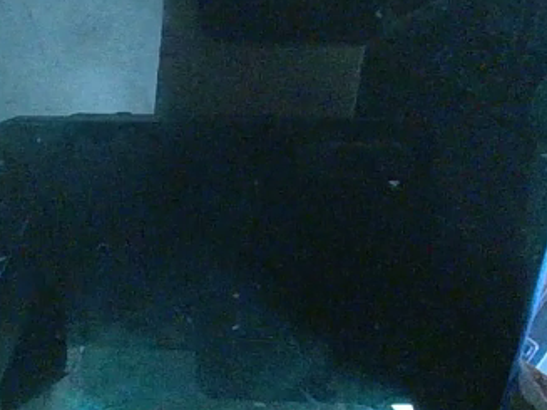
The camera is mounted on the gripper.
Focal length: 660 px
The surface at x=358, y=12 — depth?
7.1cm
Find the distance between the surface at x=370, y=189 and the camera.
8.0cm
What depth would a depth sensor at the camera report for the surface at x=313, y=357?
8.8cm
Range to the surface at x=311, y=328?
8.6cm
